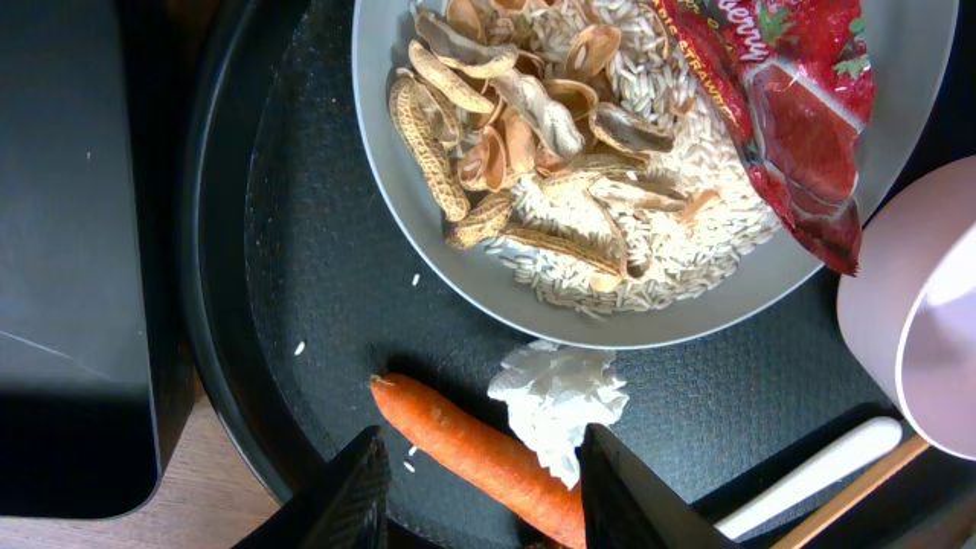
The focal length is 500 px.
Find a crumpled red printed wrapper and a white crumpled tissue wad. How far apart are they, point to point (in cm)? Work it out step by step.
Crumpled red printed wrapper: at (793, 92), depth ≈ 15.4 cm
White crumpled tissue wad: at (563, 398), depth ≈ 17.8 cm
Offset in the image plane ≈ 12.3 cm
Depth offset = 17.8 − 15.4 = 2.4 cm
Straight-line distance = √(offset in the image plane² + depth offset²) = √(12.3² + 2.4²) = 12.5 cm
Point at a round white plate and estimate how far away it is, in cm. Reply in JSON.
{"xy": [793, 273], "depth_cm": 18.3}
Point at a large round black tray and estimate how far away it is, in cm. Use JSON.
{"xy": [305, 305], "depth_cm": 19.1}
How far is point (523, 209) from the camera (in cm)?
17.8
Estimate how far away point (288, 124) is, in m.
0.167
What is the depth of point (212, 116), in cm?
14.9
